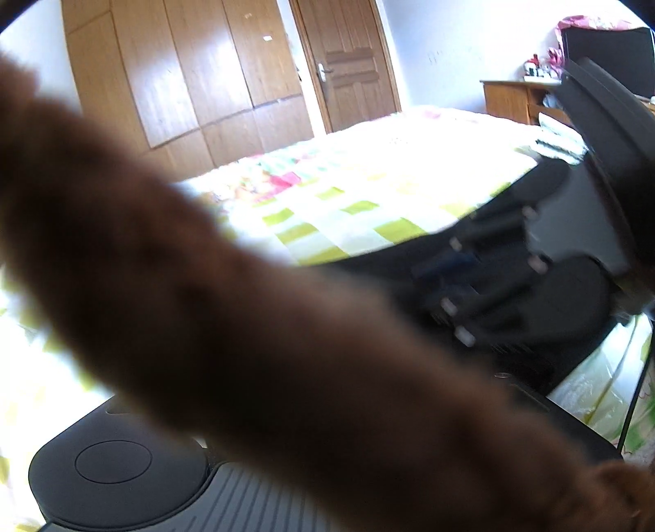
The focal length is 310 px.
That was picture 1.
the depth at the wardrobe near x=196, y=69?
1.62 meters
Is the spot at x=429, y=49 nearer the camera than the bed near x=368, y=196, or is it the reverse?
The bed near x=368, y=196
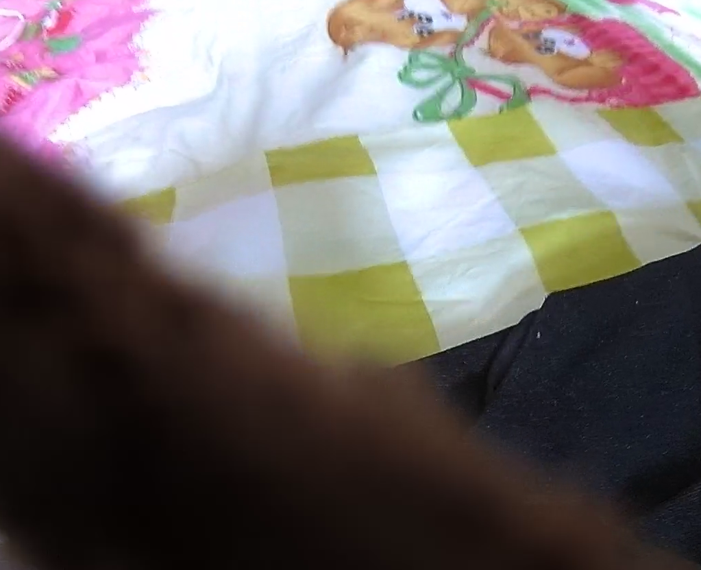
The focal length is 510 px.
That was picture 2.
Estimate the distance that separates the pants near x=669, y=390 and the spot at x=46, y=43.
0.73 meters
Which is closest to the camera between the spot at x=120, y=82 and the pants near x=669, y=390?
The pants near x=669, y=390
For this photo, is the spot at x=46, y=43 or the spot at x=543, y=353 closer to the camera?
The spot at x=543, y=353
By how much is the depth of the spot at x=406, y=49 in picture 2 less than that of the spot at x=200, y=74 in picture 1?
1.26 meters
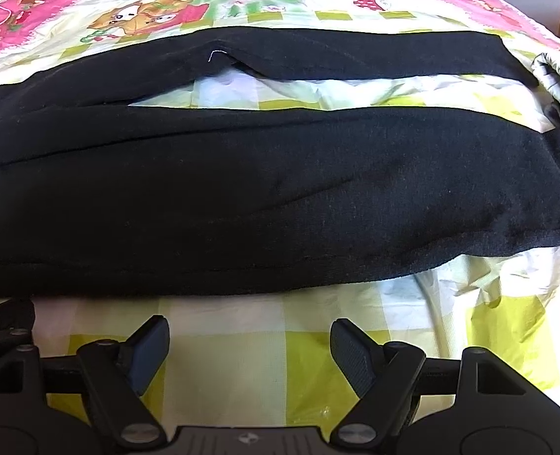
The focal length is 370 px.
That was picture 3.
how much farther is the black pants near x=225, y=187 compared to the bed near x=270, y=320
0.07 meters
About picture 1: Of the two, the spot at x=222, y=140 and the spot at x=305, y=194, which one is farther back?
The spot at x=222, y=140
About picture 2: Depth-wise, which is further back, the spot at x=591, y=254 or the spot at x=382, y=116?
The spot at x=382, y=116
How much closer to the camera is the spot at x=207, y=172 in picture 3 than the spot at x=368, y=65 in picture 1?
2.16 meters
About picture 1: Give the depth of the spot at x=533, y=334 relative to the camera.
0.12 meters
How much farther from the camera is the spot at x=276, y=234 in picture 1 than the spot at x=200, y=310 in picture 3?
0.30 meters
